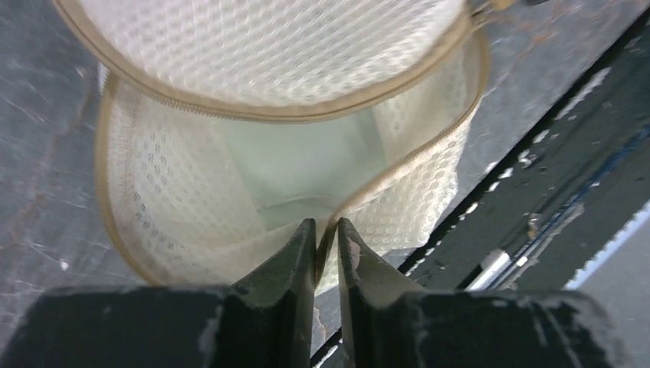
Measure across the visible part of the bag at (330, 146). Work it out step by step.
Physical size ≈ 17.7 cm
Endpoints: (96, 146), (462, 146)
Size in the image = 462 - 96 = 366 px
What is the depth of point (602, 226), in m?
0.251
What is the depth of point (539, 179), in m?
0.231
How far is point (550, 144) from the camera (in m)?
0.226
